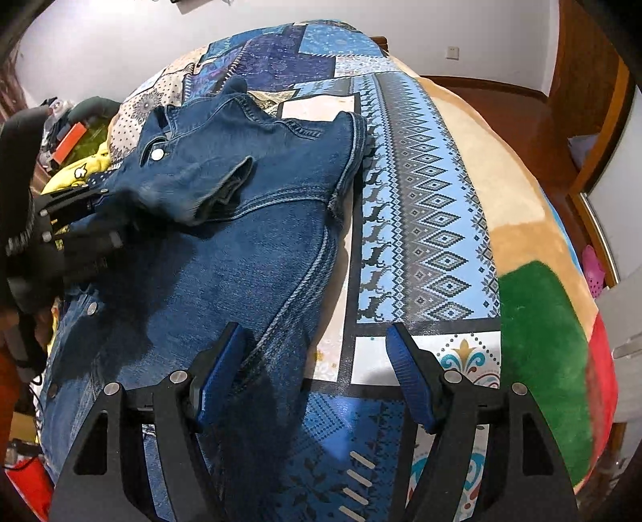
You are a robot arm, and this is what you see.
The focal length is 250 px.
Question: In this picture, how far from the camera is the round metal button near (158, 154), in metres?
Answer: 0.243

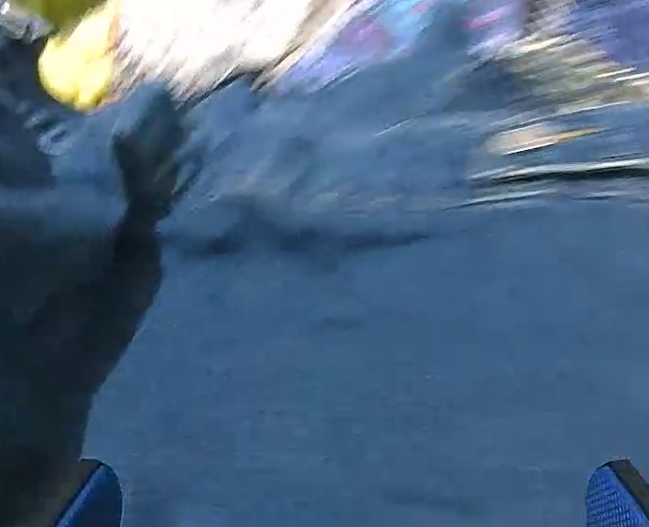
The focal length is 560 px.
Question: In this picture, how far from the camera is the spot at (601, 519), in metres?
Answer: 0.095

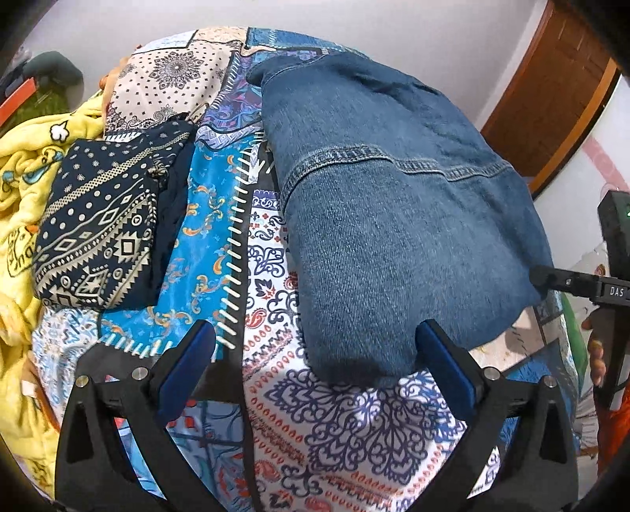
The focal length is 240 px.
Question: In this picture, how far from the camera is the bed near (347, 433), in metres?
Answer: 0.110

